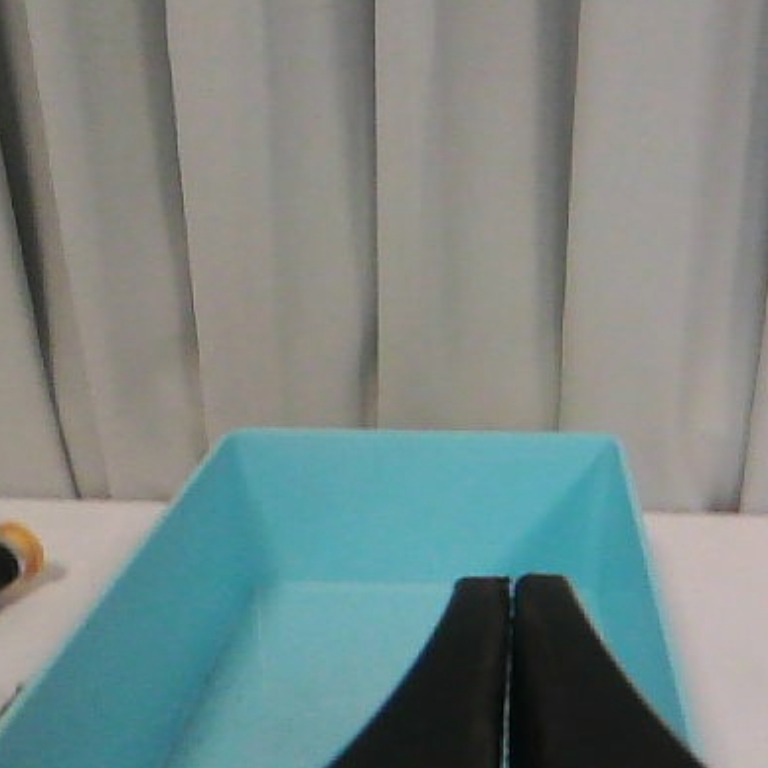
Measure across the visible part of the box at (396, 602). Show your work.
Real size ≈ 28.6 cm
Edges: (2, 721), (639, 530)
Size in the image = √((639 - 2)² + (721 - 530)²) = 665 px
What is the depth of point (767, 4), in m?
0.578
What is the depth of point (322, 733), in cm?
47.2
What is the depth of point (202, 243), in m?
0.630
